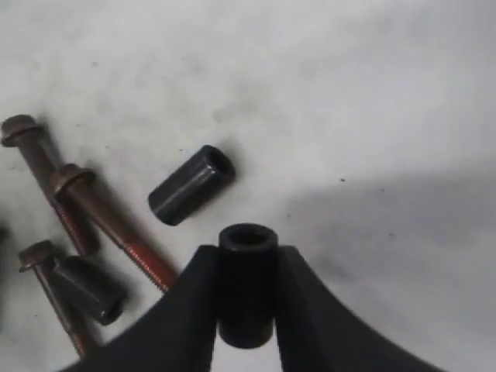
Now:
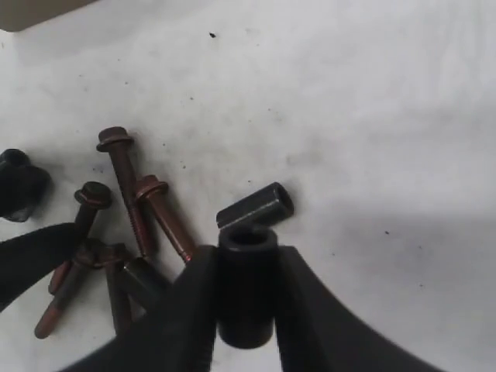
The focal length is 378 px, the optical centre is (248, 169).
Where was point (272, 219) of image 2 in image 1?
[212, 190]
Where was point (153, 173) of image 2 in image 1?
[73, 162]
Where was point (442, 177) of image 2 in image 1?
[396, 100]
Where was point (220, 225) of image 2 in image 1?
[153, 208]
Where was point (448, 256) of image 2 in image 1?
[416, 193]
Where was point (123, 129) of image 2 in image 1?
[29, 116]
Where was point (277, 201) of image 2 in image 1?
[209, 168]
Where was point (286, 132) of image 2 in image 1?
[209, 83]
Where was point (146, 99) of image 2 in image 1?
[46, 76]
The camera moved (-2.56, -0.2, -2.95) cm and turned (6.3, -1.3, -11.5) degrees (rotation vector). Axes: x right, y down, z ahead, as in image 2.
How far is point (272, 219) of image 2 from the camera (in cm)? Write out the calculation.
In image 1: (212, 190)
Lens distortion: small
Without the rotation = (212, 190) rotated by (-6.3, 1.3, 11.5) degrees = (213, 225)
Disparity in x = 213 − 272 = -59 px
Pixels from centre = 213 − 248 = -35 px
Depth = (focal length × move right − pixels from centre × move ahead) ÷ disparity = (378 × (-2.56) − (-35) × (-2.95)) ÷ (-59) = (-967.68 − 103.25) ÷ (-59) = -1070.93 ÷ (-59) = 18.2 cm
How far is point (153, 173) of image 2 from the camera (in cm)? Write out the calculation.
In image 1: (73, 162)
Lens distortion: small
Without the rotation = (73, 162) rotated by (-6.3, 1.3, 11.5) degrees = (84, 170)
Disparity in x = 84 − 153 = -69 px
Pixels from centre = 84 − 248 = -164 px
Depth = (focal length × move right − pixels from centre × move ahead) ÷ disparity = (378 × (-2.56) − (-164) × (-2.95)) ÷ (-69) = (-967.68 − 483.8) ÷ (-69) = -1451.48 ÷ (-69) = 21.0 cm
